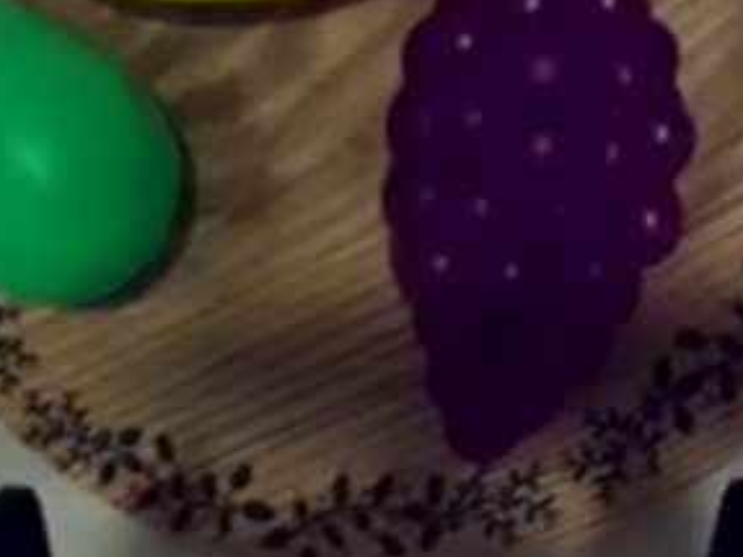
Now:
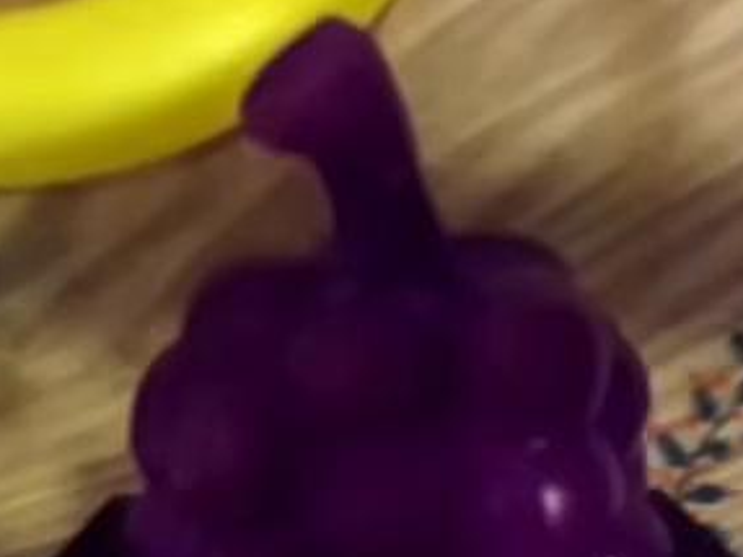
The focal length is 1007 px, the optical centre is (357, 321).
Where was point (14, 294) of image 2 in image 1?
[263, 107]
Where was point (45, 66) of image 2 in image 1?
out of view
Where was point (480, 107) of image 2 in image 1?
out of view
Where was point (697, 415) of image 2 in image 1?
out of view
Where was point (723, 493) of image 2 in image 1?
out of view
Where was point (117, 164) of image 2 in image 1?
out of view
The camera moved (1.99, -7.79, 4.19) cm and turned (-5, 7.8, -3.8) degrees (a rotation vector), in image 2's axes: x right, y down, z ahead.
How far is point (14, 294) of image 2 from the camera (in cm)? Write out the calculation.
Match in image 1: (263, 107)
Lens distortion: too large to triangulate
Depth by eye ≈ 21.5 cm
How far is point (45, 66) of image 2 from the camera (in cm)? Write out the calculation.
Match in image 1: out of view, so can't triangulate
Depth by eye ≈ 16.4 cm
